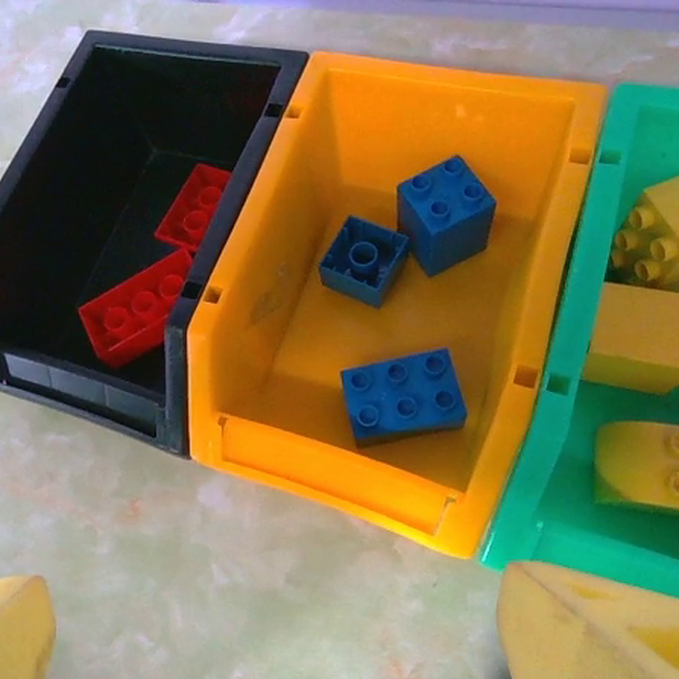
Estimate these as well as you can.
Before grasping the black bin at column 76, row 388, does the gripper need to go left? Yes
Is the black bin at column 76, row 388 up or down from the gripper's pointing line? Down
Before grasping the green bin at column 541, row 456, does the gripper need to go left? No
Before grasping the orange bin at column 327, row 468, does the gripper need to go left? No
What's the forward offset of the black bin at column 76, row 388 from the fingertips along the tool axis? 17.3 cm
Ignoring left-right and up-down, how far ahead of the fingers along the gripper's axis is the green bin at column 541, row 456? 8.7 cm
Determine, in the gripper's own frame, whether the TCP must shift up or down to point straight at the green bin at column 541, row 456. Down
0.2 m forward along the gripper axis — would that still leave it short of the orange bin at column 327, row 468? No
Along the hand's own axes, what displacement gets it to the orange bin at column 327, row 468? 2.3 cm right, 6.0 cm down and 12.2 cm forward
